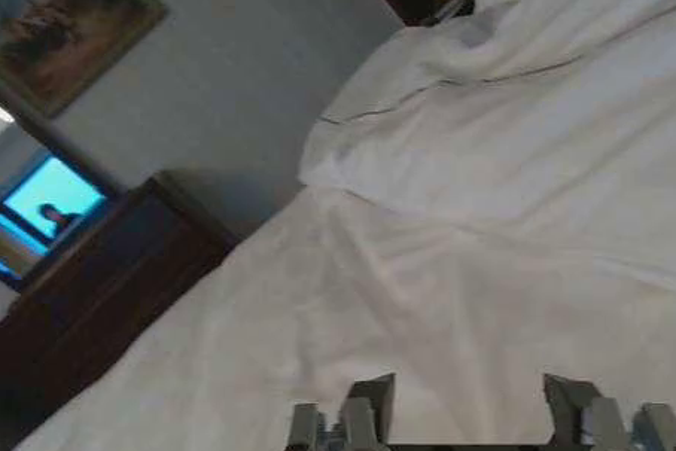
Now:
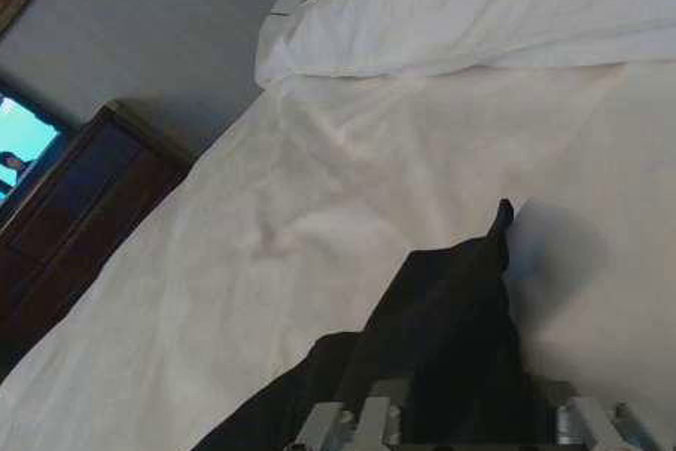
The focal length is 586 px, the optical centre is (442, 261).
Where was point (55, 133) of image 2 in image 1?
[100, 196]
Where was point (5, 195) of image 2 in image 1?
[42, 248]
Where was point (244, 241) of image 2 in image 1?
[282, 369]
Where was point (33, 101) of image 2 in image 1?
[83, 166]
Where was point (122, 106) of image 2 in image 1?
[167, 177]
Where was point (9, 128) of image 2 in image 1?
[54, 183]
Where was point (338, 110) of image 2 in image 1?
[384, 243]
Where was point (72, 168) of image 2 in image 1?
[110, 234]
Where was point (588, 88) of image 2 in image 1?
[643, 302]
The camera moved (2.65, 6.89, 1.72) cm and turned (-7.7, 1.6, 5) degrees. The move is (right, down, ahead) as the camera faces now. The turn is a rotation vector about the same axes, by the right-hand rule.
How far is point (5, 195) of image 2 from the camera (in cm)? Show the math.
In image 1: (42, 248)
Lens distortion: small
Corrected for the turn = (42, 248) rotated by (7.7, -1.6, -5) degrees = (11, 204)
Shift in y = 204 - 195 = 9 px, too small to triangulate
Estimated depth ≈ 284.1 cm
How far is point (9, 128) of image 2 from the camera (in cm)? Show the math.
In image 1: (54, 183)
Lens distortion: small
Corrected for the turn = (54, 183) rotated by (7.7, -1.6, -5) degrees = (11, 135)
Shift in y = 135 - 128 = 7 px, too small to triangulate
Estimated depth ≈ 277.7 cm
